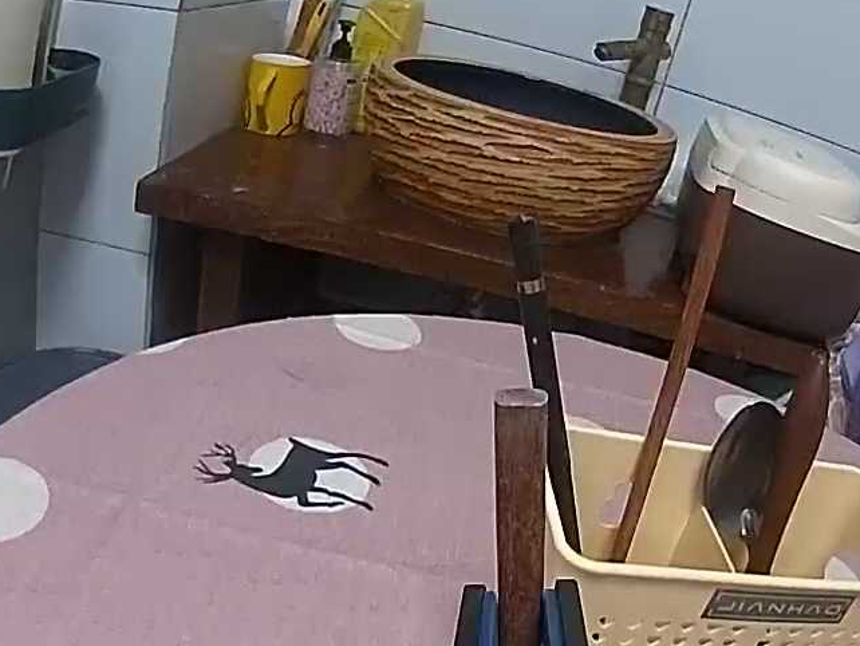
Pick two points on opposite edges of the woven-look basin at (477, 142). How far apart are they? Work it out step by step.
Physical size ≈ 34.4 cm
Edge pixels: (364, 112), (656, 190)
Size in the image = √((656 − 364)² + (190 − 112)²) = 302 px
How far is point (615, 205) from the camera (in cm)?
89.6
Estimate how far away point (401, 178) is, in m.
0.892
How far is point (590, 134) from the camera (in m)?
0.819
